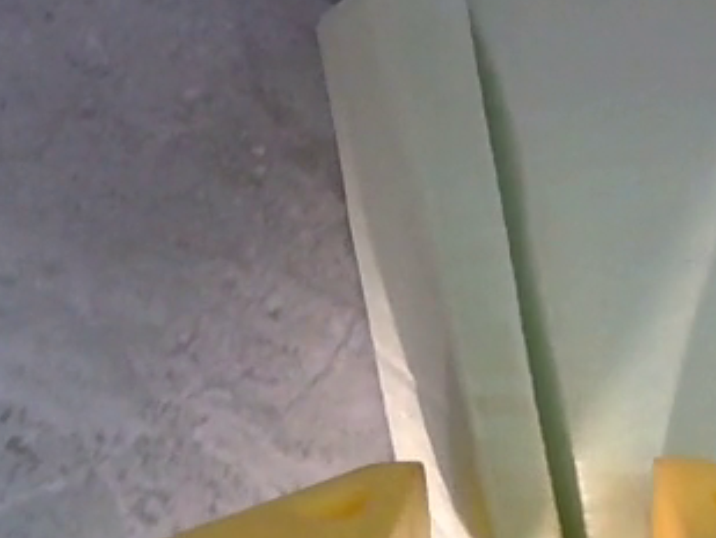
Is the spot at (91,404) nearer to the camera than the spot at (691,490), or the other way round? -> The spot at (691,490).
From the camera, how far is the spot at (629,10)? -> 3.8 inches.
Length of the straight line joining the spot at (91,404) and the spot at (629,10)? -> 3.1 inches.
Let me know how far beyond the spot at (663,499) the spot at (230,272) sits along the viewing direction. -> 1.5 inches.
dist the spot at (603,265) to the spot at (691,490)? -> 1.0 inches.
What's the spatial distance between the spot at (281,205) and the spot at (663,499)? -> 2.4 inches.
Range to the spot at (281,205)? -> 4.7 inches.
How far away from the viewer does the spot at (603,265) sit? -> 3.7 inches.
